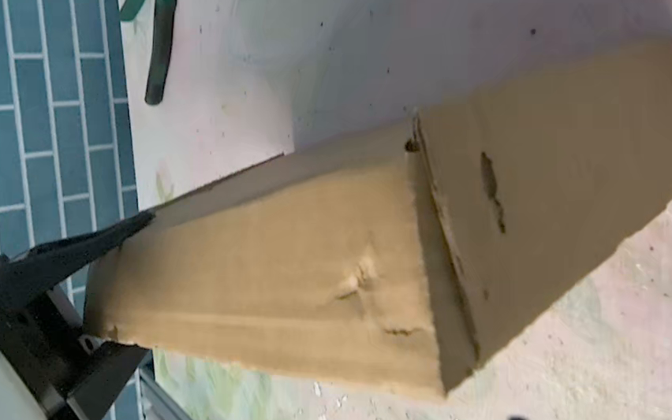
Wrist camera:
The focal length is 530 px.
Compare the depth of the spot at pixel (18, 150) and the spot at pixel (240, 54); which is closer to the camera?
The nearer one is the spot at pixel (240, 54).
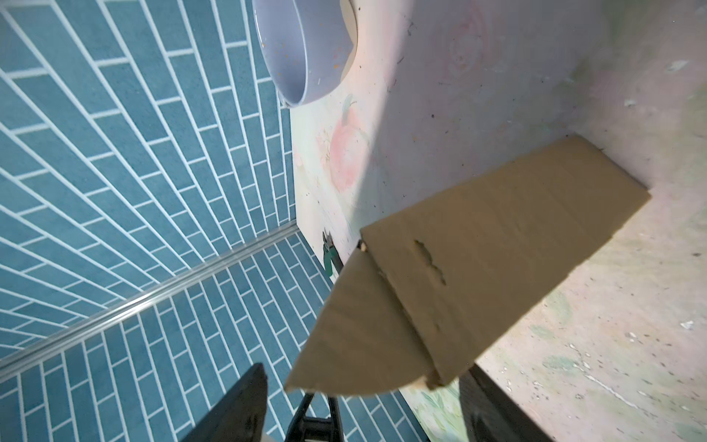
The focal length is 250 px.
Compare the depth of the spot at pixel (607, 415) and the spot at pixel (186, 246); which is closer to the camera?
The nearer one is the spot at pixel (607, 415).
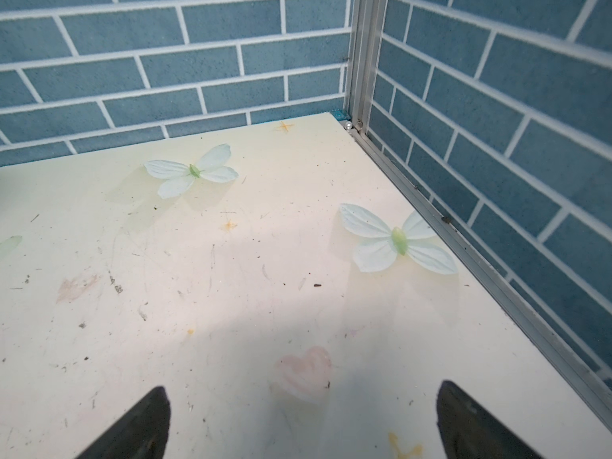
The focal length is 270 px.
Compare the depth of the spot at pixel (183, 67) and the spot at pixel (343, 67); which is closer to the camera?
The nearer one is the spot at pixel (183, 67).
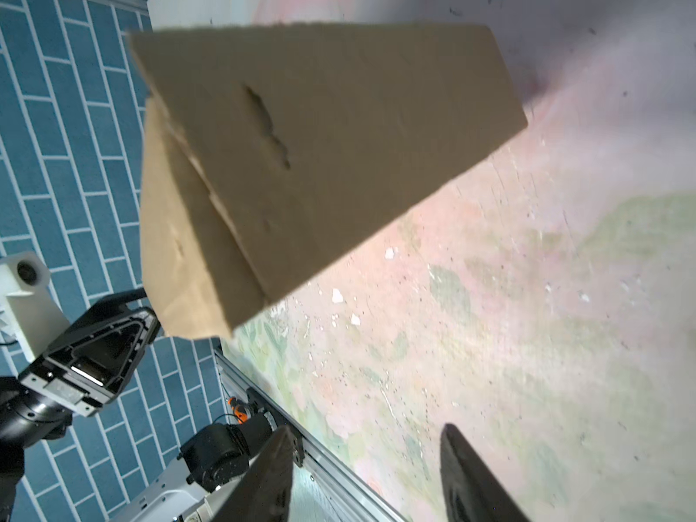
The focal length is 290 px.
Compare the depth of the spot at pixel (374, 352) and the spot at pixel (581, 184); which is closer to the camera?
The nearer one is the spot at pixel (581, 184).
